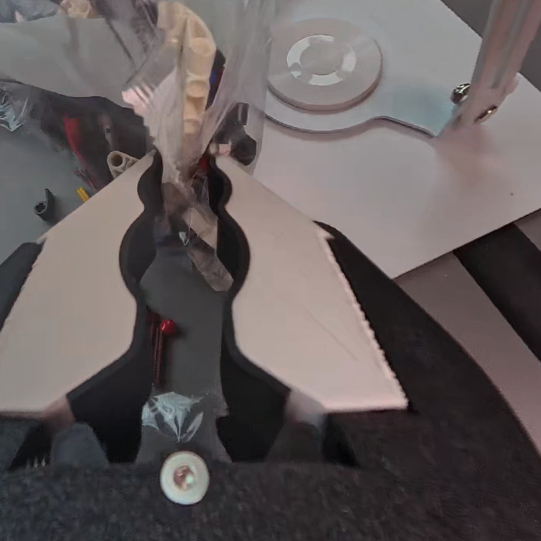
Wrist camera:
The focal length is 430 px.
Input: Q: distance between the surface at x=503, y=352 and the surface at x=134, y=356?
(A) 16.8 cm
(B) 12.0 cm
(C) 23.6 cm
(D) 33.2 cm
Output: A
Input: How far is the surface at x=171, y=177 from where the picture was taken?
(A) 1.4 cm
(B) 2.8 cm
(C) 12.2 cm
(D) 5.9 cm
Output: C
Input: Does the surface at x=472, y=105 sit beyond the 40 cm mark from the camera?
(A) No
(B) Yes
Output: A
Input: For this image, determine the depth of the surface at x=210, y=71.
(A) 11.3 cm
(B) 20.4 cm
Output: A
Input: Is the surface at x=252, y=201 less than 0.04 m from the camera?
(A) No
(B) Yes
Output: A
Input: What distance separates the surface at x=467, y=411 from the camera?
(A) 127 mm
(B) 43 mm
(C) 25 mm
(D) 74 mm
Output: D
